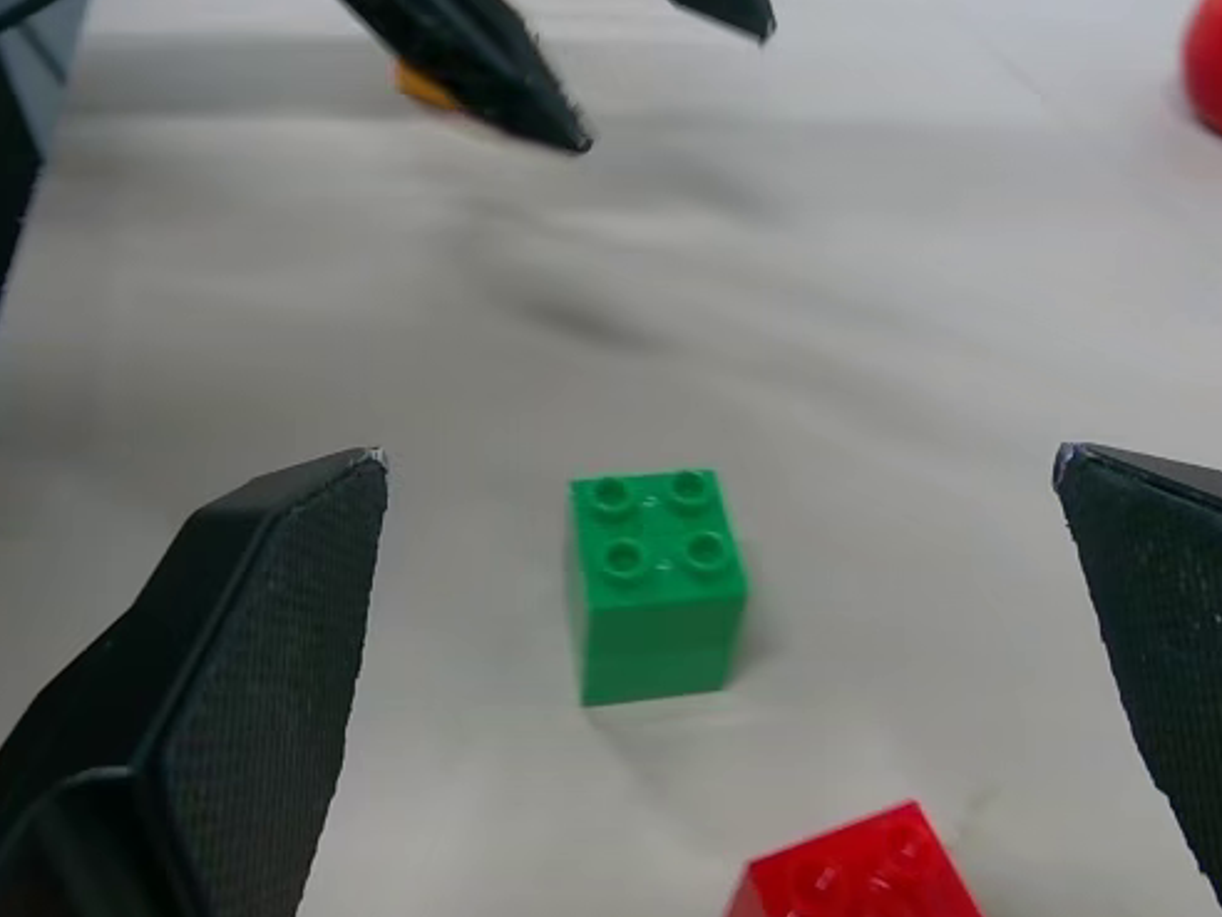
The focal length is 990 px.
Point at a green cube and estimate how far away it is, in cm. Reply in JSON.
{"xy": [656, 585], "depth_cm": 18.0}
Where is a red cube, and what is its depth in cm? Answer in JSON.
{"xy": [868, 895], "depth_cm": 14.2}
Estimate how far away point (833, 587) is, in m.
0.224
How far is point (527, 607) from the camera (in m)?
0.216
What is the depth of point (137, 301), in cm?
27.7
